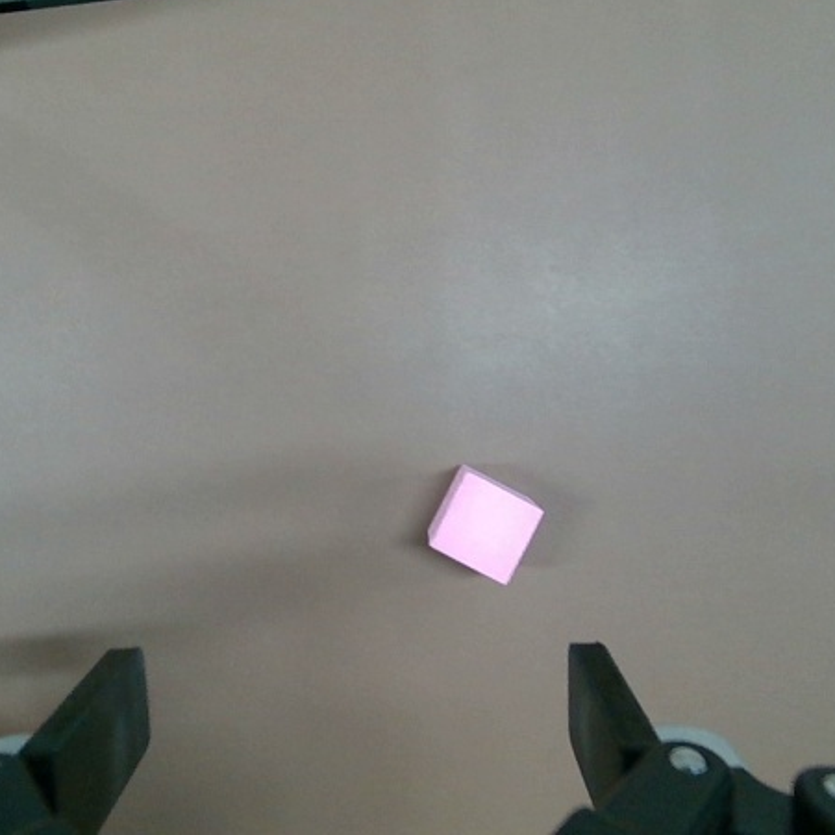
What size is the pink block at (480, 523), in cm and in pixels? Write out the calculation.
Actual span ≈ 6.7 cm
Opposite edges: (441, 503), (526, 546)
Apparent span = √((526 - 441)² + (546 - 503)²) = 95 px
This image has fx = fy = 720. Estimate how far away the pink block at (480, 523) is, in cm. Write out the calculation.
Distance = focal length · actual span / apparent span = 720 · 6.7 / 95 = 50.8 cm
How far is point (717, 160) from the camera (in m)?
0.562
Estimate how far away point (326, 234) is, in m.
0.568
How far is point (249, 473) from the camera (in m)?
0.572
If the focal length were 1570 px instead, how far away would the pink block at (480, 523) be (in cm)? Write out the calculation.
Distance = focal length · actual span / apparent span = 1570 · 6.7 / 95 = 110.7 cm
